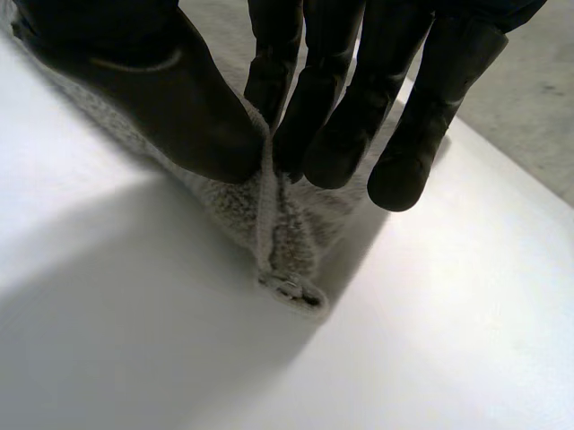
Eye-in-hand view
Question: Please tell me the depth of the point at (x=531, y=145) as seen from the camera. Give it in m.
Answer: around 0.557 meters

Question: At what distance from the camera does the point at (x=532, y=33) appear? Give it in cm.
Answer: around 50.8 centimeters

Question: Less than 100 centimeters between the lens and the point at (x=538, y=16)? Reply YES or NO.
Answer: YES

